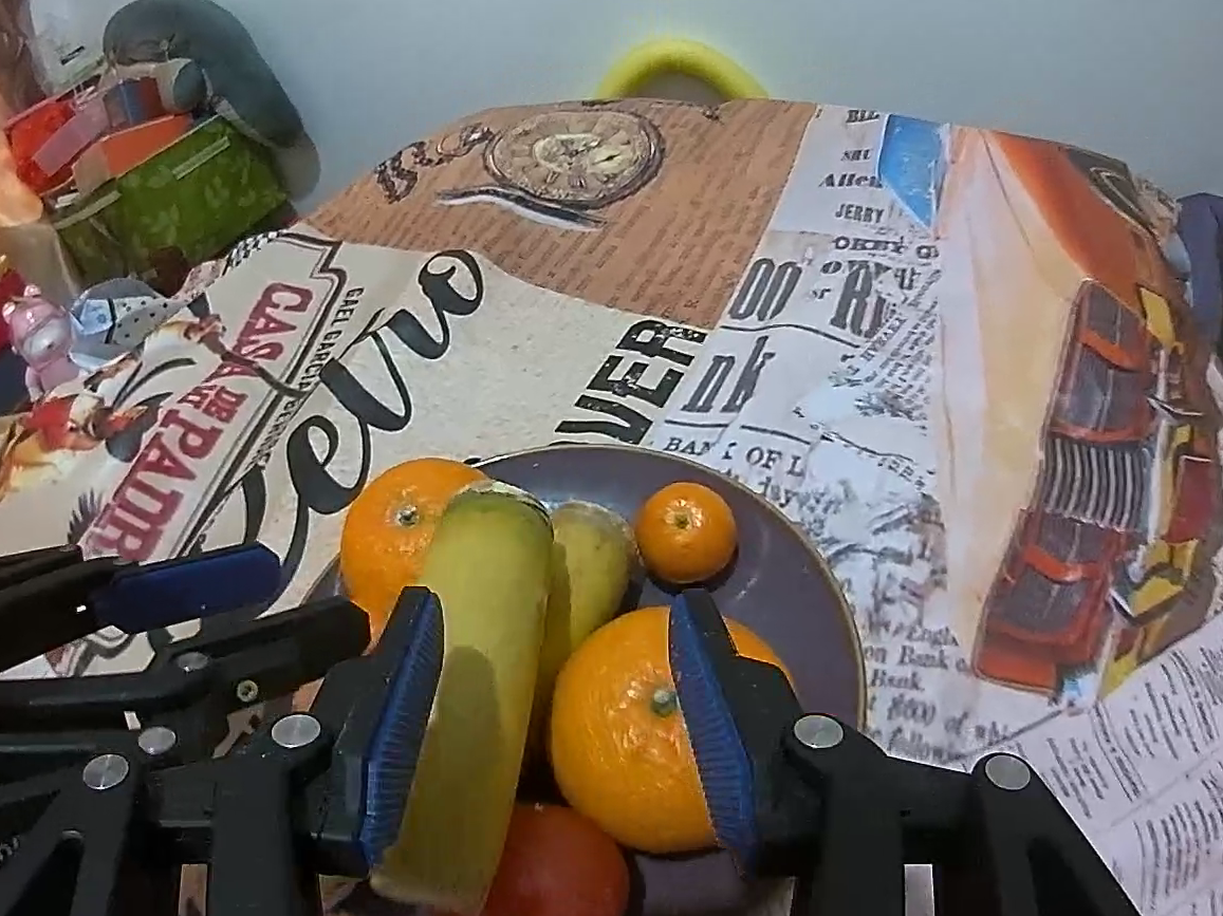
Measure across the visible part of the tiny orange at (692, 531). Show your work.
True span ≈ 3.3 cm
Opposite edges: (639, 549), (734, 517)
Span in pixels = √((734 − 639)² + (549 − 517)²) = 100 px
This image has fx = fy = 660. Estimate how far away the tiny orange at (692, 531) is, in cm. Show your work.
Distance = focal length × true span / span in pixels = 660 × 3.3 / 100 = 21.8 cm
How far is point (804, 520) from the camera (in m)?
0.24
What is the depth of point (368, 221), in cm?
44.3
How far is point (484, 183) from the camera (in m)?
0.42
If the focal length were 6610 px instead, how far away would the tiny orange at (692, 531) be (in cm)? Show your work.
Distance = focal length × true span / span in pixels = 6610 × 3.3 / 100 = 218.1 cm
